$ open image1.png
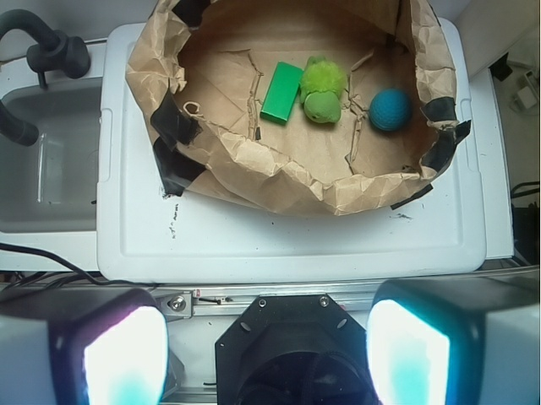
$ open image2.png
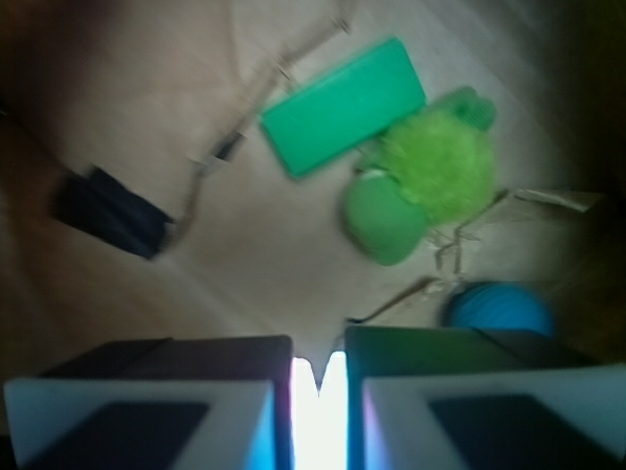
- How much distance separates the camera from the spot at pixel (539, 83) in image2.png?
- About 13.9 centimetres.
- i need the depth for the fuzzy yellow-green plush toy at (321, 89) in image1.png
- 27.3 centimetres from the camera.
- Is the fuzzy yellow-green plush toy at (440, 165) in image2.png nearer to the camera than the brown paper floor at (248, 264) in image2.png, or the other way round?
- It's the fuzzy yellow-green plush toy.
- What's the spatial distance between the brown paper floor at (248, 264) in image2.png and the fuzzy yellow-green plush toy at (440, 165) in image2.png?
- That's roughly 9.4 centimetres.
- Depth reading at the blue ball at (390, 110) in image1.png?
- The depth is 26.5 centimetres.
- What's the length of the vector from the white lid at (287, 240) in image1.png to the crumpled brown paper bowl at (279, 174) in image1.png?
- They're about 11.7 centimetres apart.
